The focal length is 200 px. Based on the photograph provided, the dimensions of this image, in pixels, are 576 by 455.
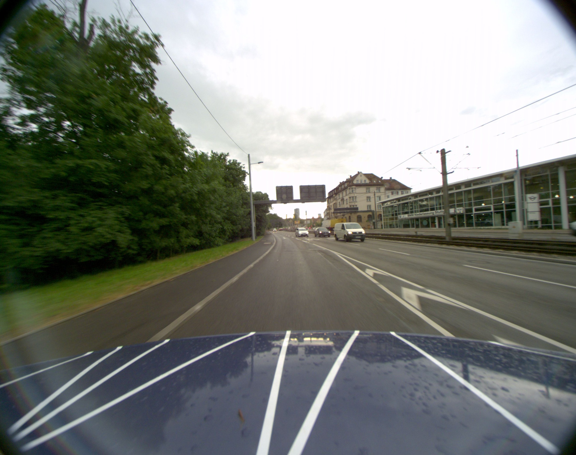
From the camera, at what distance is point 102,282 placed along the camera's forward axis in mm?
7517

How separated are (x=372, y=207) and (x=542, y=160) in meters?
49.3

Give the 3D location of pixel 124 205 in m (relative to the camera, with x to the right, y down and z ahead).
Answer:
(-8.32, -1.22, 10.20)

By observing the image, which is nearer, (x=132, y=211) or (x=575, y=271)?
(x=575, y=271)

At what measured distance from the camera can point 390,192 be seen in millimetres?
76271

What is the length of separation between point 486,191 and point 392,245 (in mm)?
78997

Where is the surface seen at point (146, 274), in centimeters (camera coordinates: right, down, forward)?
(-570, 178, 807)

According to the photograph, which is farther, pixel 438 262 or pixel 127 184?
pixel 127 184

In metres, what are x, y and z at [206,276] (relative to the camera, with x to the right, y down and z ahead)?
(-2.90, 1.63, 7.08)

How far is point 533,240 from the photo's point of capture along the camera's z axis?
45.4 feet

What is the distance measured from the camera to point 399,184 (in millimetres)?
78176

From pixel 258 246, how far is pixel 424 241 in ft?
46.4

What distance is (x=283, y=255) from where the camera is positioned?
12.2 metres

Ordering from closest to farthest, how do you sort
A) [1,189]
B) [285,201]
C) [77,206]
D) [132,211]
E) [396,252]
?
[1,189] → [77,206] → [132,211] → [396,252] → [285,201]

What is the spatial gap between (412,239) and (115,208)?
22077 millimetres

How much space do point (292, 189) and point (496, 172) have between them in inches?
1217

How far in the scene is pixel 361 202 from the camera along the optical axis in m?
75.0

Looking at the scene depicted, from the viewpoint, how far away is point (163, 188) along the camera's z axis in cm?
1089

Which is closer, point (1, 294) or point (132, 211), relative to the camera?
point (1, 294)

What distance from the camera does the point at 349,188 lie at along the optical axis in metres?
75.4

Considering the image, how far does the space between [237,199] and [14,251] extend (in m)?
18.1

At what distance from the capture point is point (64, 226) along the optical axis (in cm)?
786

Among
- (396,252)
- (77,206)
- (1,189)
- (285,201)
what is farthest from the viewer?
(285,201)
